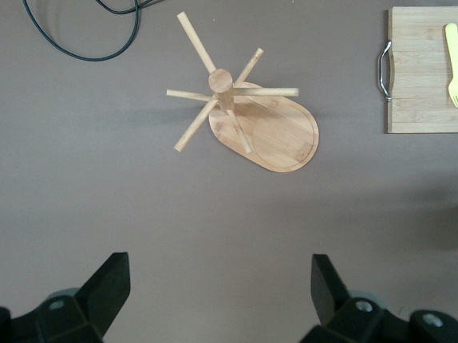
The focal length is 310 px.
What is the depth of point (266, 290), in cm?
61.8
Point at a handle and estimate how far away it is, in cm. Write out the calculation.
Position in the image: (450, 29)
Endpoints: (450, 23), (456, 78)
Size in pixels = √((456 - 450)² + (78 - 23)²) = 55 px
Physical size ≈ 10.5 cm
Depth = focal length · physical size / size in pixels = 310 · 10.5 / 55 = 59.2 cm
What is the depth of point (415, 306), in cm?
62.3
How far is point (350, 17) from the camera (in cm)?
59.7
